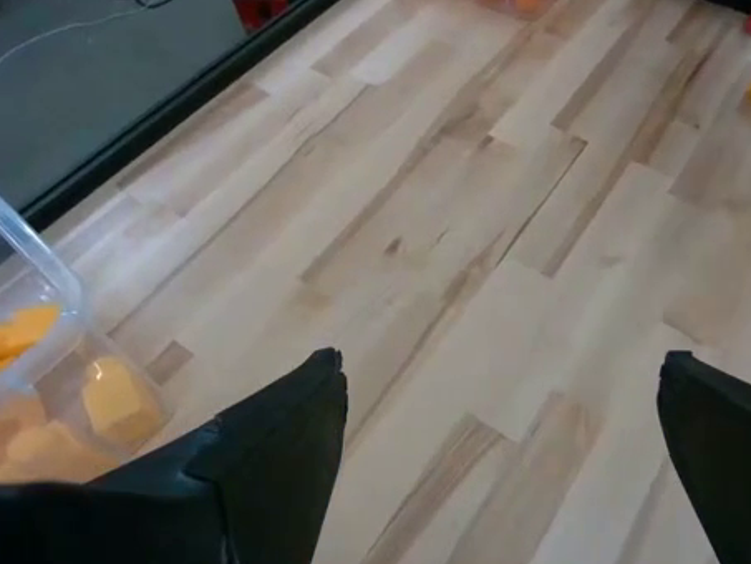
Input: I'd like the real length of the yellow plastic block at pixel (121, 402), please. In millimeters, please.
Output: 57 millimeters.
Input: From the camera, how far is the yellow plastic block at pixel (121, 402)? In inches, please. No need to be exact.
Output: The camera is 14 inches from the yellow plastic block at pixel (121, 402).
